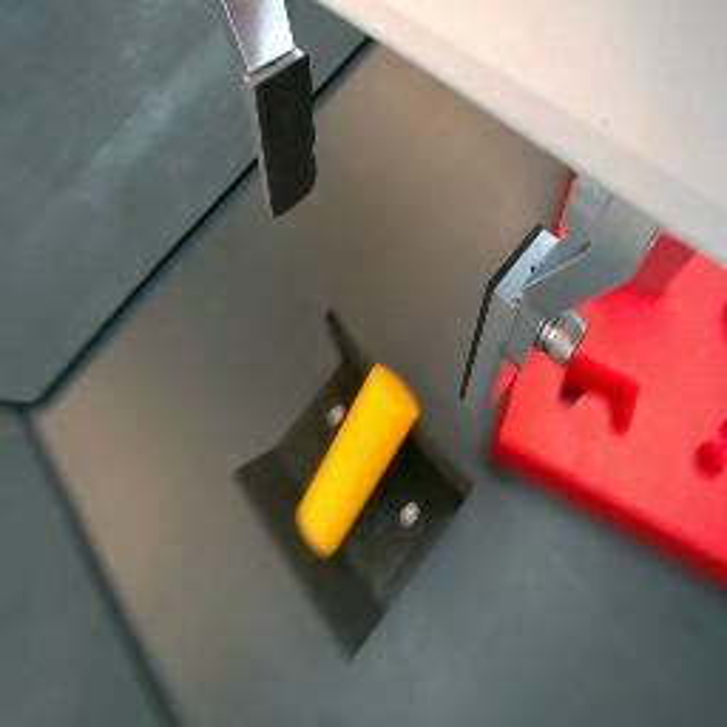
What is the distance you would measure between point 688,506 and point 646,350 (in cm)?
7.2

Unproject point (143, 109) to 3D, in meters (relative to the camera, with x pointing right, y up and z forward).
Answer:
(-0.176, 0.159, 0.366)

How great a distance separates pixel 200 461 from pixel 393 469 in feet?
0.500

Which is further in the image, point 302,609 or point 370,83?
point 370,83

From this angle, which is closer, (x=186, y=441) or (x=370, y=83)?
(x=186, y=441)

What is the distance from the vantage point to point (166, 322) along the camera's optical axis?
15.10 inches

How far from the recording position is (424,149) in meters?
0.392

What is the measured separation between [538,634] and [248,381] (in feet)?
0.822

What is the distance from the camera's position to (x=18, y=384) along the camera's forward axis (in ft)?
1.205

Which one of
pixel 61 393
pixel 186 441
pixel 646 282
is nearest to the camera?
pixel 646 282

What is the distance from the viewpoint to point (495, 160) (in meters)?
0.380

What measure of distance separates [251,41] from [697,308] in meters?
0.290

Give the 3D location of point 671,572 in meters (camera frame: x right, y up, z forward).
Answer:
(0.207, -0.103, 0.287)

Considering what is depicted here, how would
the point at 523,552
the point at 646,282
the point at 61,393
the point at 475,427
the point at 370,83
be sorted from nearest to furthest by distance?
the point at 646,282, the point at 523,552, the point at 475,427, the point at 61,393, the point at 370,83

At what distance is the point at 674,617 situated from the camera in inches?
11.05

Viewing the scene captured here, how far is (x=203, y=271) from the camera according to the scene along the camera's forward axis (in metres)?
0.391

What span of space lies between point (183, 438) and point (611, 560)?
1.051 ft

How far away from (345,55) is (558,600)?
1.278 feet

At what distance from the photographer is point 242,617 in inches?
12.44

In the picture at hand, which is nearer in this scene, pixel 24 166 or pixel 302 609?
pixel 302 609

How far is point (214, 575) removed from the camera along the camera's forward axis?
32.6 cm

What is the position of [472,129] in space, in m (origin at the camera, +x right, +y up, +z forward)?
(0.104, 0.156, 0.391)

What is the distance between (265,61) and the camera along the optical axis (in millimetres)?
136
